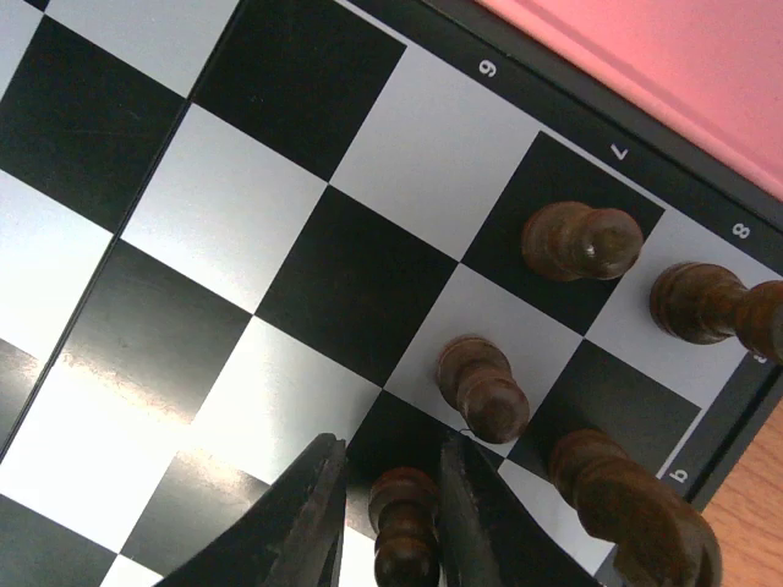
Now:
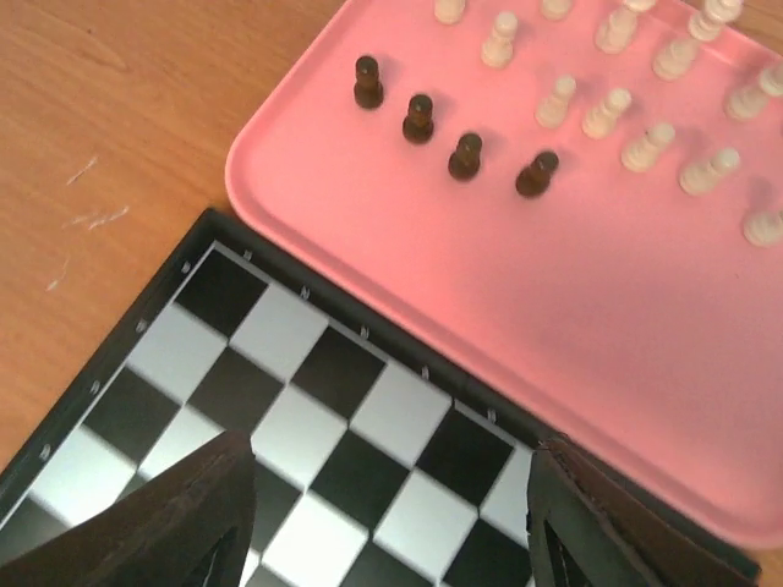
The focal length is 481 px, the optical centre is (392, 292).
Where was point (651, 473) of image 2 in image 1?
[680, 113]
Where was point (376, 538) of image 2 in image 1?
[127, 232]
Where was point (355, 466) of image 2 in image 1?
[70, 99]
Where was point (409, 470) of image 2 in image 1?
[180, 100]
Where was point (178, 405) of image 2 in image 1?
out of view
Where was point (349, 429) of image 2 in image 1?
[47, 22]
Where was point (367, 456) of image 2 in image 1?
[93, 78]
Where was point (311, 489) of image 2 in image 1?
out of view
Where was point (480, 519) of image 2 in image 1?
[332, 193]
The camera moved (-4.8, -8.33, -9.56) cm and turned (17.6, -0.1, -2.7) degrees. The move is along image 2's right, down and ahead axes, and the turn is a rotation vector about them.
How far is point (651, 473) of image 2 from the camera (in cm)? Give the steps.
Match in image 1: (680, 113)
Lens distortion: small
With the camera's turn undone = (680, 113) rotated by (-17.6, 0.1, 2.7) degrees = (669, 281)
Disparity in y = 281 − 473 = -192 px
Pixels from centre = 281 − 292 = -11 px
Depth = (focal length × move down − pixels from centre × move ahead) ÷ disparity = (481 × (-8.33) − (-11) × (-9.56)) ÷ (-192) = (-4006.73 − 105.16) ÷ (-192) = -4111.89 ÷ (-192) = 21.4 cm
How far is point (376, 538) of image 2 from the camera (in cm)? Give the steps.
Match in image 1: (127, 232)
Lens distortion: small
With the camera's turn undone = (127, 232) rotated by (-17.6, 0.1, 2.7) degrees = (126, 368)
Disparity in x = 126 − 376 = -250 px
Pixels from centre = 126 − 392 = -266 px
Depth = (focal length × move right − pixels from centre × move ahead) ÷ disparity = (481 × (-4.8) − (-266) × (-9.56)) ÷ (-250) = (-2308.8 − 2542.96) ÷ (-250) = -4851.76 ÷ (-250) = 19.4 cm
